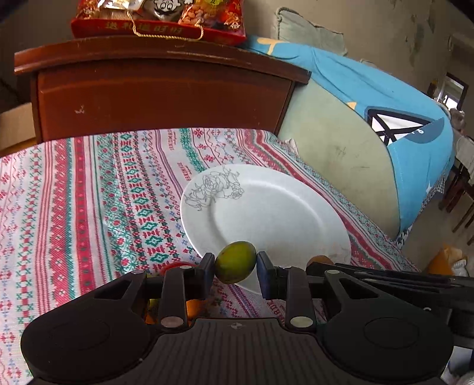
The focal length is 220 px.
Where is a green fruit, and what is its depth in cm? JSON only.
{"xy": [236, 261], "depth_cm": 13.9}
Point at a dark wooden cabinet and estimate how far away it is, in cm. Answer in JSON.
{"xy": [163, 98], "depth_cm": 27.7}
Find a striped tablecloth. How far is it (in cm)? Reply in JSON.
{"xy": [88, 207], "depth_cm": 19.5}
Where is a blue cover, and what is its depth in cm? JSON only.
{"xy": [385, 118], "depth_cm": 27.4}
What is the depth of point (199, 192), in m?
0.245
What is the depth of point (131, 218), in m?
0.204
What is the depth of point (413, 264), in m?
0.255
